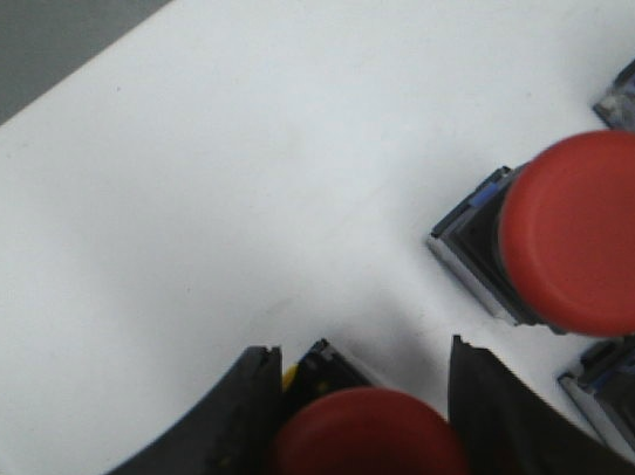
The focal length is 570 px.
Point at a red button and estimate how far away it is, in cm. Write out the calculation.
Location: (605, 219)
Opposite edges: (603, 131), (603, 335)
Size in the image = 335 − 131 = 204 px
Physical size ≈ 3.7 cm
Depth = focal length × physical size ÷ size in the image = 570 × 3.7 ÷ 204 = 10.3 cm
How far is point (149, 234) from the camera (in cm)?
17.5
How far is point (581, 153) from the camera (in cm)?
10.5
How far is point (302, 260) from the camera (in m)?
0.177
